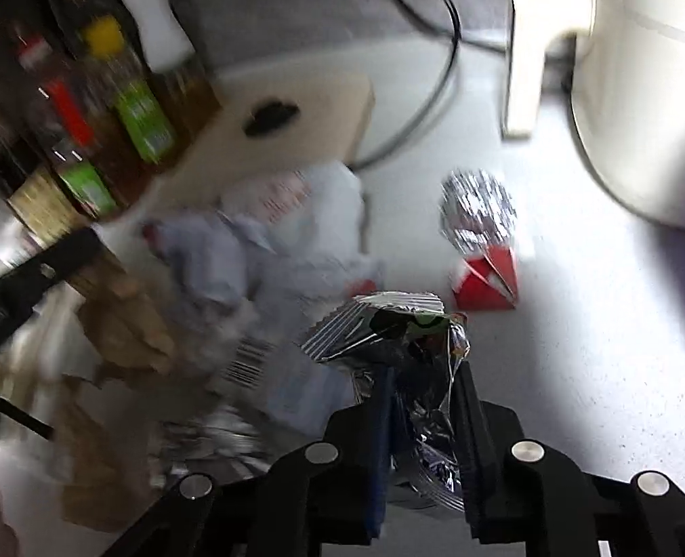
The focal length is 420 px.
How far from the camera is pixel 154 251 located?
220 mm

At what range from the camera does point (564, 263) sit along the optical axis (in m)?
0.23

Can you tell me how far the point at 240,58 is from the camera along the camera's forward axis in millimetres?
428

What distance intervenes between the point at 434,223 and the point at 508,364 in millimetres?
115

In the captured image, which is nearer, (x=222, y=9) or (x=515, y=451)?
(x=515, y=451)

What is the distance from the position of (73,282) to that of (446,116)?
328mm

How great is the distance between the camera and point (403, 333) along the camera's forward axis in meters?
0.12

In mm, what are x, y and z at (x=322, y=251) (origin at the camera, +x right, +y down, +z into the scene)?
(-12, -16, 240)

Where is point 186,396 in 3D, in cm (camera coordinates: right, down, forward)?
(-10.2, 7.5, 24.8)

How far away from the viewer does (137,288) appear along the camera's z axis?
183 mm

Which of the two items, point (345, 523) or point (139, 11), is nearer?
point (345, 523)

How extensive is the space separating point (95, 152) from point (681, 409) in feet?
1.66

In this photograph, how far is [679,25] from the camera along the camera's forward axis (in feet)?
0.40

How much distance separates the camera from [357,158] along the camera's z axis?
343mm

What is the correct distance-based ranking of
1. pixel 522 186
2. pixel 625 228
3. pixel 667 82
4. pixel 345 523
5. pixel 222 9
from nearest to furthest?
pixel 345 523 → pixel 667 82 → pixel 625 228 → pixel 522 186 → pixel 222 9

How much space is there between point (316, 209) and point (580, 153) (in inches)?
8.39

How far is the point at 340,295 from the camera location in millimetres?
228

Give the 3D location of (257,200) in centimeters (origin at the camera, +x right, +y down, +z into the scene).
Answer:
(-6.0, -5.3, 28.1)

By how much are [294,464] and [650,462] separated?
0.18m

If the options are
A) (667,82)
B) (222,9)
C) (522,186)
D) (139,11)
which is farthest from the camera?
(222,9)

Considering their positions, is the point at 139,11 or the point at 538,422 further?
the point at 139,11

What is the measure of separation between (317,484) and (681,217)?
26.1 centimetres

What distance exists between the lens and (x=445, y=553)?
0.509ft
